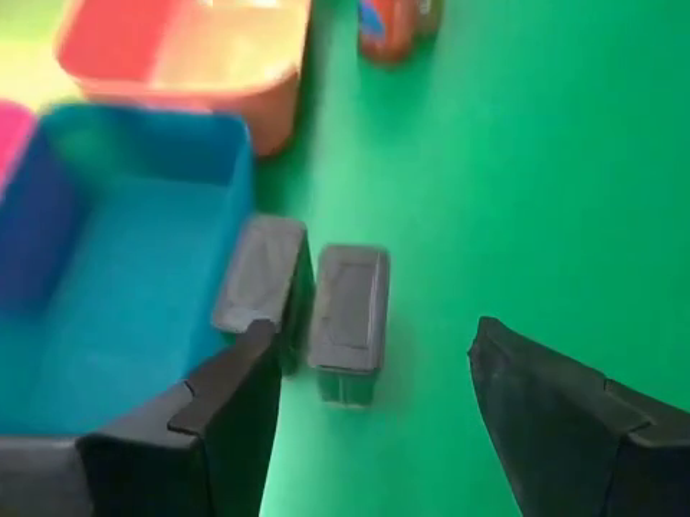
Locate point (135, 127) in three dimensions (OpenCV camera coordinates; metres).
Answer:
(-0.130, -0.081, 0.284)

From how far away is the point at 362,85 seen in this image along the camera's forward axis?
36.4 cm

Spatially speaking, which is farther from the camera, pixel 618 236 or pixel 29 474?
pixel 618 236

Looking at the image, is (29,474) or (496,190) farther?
(496,190)

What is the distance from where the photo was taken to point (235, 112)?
0.279 meters

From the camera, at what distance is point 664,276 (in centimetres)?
29.4

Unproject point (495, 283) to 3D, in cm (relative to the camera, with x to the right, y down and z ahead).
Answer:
(9.4, 1.6, 29.3)

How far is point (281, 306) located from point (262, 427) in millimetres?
117

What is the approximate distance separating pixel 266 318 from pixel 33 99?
304mm

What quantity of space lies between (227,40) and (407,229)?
22.6 cm

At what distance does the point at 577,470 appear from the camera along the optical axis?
2.63 inches

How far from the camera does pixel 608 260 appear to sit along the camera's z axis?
0.980 feet

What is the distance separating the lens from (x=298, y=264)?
21.1cm

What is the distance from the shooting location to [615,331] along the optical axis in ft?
0.918

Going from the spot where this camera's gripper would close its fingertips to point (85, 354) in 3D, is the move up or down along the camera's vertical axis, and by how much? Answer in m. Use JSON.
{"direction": "down", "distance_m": 0.038}

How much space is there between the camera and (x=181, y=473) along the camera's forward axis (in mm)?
52

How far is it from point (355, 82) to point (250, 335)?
31.2 centimetres

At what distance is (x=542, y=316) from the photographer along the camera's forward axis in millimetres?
284

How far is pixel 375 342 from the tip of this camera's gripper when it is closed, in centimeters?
8.4

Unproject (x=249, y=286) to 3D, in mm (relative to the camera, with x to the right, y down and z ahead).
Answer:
(-42, 12, 204)

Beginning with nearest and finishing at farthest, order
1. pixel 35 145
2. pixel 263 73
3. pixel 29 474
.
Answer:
pixel 29 474 → pixel 35 145 → pixel 263 73

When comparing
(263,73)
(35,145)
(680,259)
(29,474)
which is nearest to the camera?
(29,474)

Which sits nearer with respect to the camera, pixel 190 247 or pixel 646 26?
pixel 190 247

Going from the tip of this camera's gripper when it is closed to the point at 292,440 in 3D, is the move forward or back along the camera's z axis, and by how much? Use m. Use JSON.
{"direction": "forward", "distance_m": 0.147}

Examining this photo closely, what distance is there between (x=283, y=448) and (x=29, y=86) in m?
0.343

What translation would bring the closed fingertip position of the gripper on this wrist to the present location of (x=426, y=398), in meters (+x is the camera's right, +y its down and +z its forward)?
(0.039, 0.060, 0.156)

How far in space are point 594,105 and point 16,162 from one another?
0.385 metres
